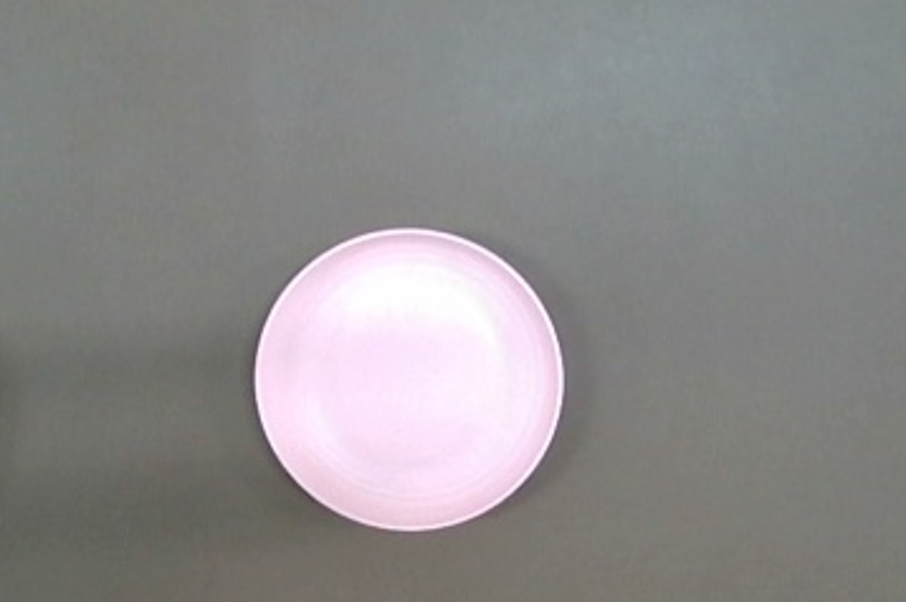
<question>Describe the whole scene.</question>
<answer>A single pale pink round dish with a raised rim sits on a smooth grey surface, a little below the middle of the view. The dish is empty and light reflects brightly off its inside. Nothing else is on the surface, which has a soft shadow towards the left side.</answer>
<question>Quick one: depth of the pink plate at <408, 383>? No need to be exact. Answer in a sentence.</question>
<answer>The depth is 64 centimetres.</answer>
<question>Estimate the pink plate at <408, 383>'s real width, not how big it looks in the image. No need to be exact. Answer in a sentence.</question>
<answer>I'd put it at 20 centimetres.</answer>
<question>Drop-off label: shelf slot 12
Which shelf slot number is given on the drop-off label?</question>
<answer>The label gives shelf slot 12.</answer>
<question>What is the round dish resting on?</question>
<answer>A plain grey surface</answer>
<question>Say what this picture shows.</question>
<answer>The picture shows an empty, round, pale pink dish on a plain grey surface.</answer>
